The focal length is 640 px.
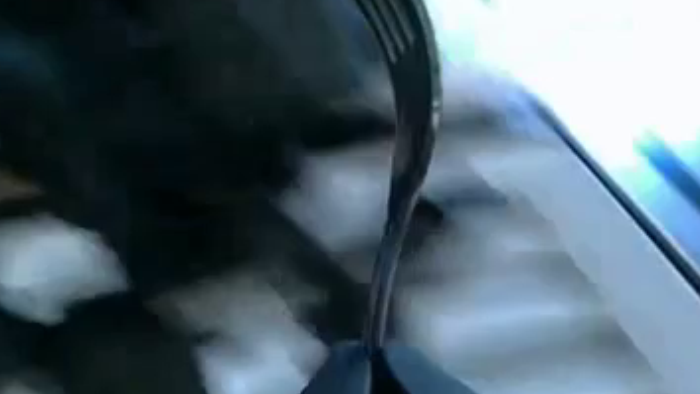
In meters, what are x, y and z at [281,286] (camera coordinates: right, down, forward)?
(-0.019, 0.025, 0.176)

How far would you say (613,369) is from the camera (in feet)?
1.12

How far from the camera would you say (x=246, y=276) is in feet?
0.57

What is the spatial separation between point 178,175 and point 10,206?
0.35 metres

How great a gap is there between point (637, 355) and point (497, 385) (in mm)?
84

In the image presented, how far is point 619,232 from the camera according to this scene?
1.372 feet

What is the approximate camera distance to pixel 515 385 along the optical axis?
0.33 metres

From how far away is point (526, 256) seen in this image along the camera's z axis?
0.40 metres

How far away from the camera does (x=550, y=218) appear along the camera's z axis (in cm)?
42.9

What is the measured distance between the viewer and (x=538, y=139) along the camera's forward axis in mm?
492

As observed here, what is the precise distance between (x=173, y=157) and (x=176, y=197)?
0.01m

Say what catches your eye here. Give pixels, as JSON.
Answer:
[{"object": "silver fork", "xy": [400, 121]}]

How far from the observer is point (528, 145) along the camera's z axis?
0.49 metres

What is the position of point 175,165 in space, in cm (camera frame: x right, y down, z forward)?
(-4.5, -0.8, 16.2)
